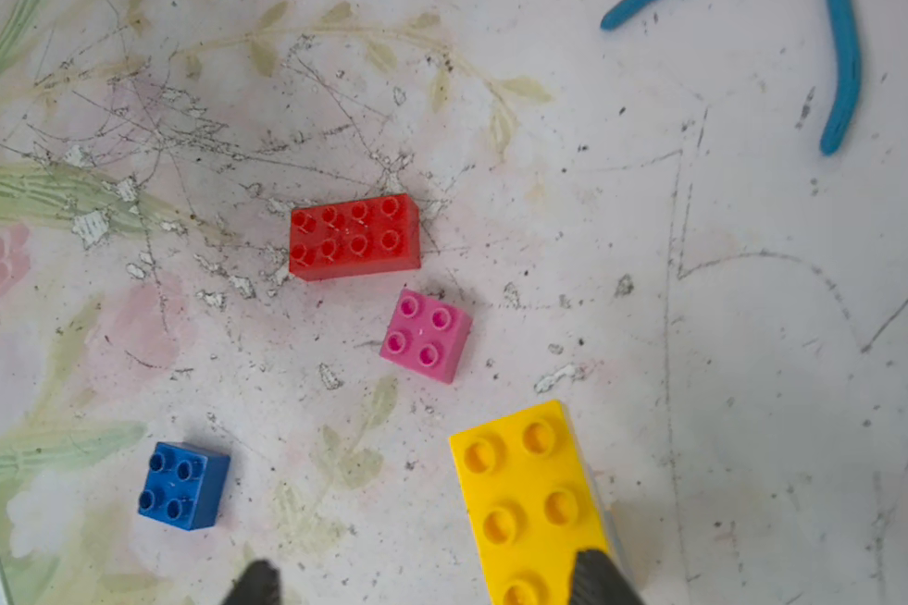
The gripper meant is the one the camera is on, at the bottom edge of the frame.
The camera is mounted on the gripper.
<question>Determine the left-right offset of the dark blue square brick @ (182, 489) from the fingertips.</question>
<answer>left 113 mm</answer>
<question>I'm aiming for the oblong yellow studded plastic brick @ (522, 477): left or right from here?</question>
<answer>right</answer>
<question>please estimate depth for the dark blue square brick @ (182, 489)</question>
<answer>294 mm</answer>
<question>What about the pink brick @ (429, 327), within 100 mm of the jaw tips? Return a boolean.</question>
<answer>false</answer>
